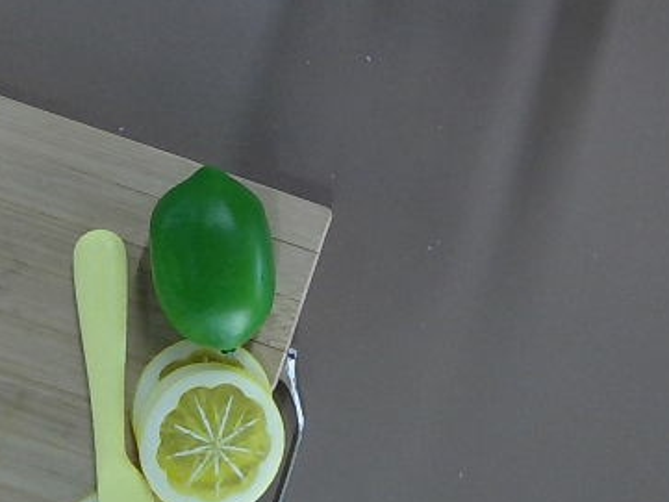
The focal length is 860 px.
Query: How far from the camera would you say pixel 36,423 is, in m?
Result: 0.359m
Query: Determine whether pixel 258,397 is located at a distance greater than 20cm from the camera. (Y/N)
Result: Y
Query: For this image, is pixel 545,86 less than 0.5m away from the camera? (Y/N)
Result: Y
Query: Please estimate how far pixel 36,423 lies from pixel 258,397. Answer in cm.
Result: 9.4cm
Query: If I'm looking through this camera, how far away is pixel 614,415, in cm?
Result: 39.9cm
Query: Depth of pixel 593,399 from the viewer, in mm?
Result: 398mm
